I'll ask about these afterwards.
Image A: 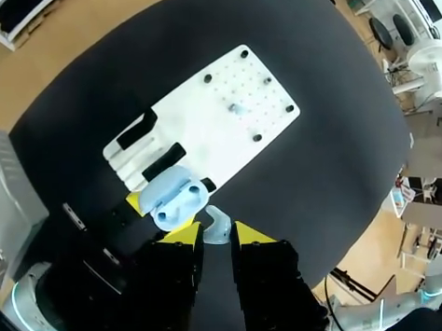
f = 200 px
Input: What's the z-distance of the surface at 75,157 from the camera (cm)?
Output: 25.8
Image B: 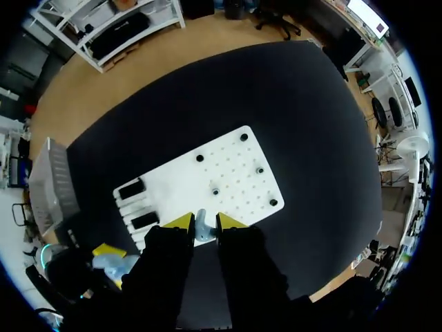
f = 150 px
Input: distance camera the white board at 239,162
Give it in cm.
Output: 24.0
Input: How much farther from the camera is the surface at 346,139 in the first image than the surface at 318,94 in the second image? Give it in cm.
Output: 10.1
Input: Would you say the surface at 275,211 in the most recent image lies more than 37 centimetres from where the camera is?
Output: No
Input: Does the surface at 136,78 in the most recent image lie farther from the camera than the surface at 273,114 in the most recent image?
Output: Yes
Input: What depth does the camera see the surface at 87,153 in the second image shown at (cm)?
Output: 27.2
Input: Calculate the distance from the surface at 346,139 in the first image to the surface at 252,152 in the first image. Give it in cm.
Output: 21.4
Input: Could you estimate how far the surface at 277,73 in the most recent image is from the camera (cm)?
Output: 25.4
